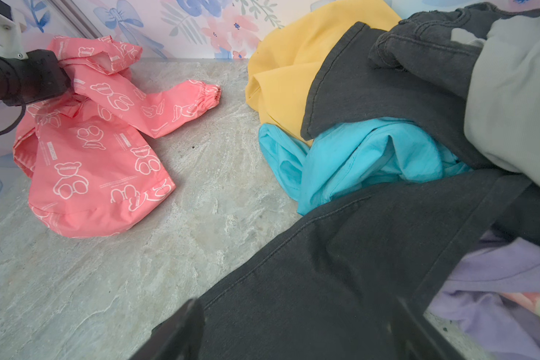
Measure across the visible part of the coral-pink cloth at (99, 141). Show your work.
Physical size ≈ 28.7 cm
Edge pixels: (55, 231), (130, 81)
Apparent size = √((130 − 55)² + (231 − 81)²) = 168 px
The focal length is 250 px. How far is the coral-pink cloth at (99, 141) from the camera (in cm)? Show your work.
Depth = focal length × physical size ÷ apparent size = 250 × 28.7 ÷ 168 = 42.7 cm
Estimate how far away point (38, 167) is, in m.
0.38
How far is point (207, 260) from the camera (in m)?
0.35
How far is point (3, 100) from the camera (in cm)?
39.1
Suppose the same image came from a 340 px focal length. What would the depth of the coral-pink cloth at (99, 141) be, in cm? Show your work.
Depth = focal length × physical size ÷ apparent size = 340 × 28.7 ÷ 168 = 58.1 cm
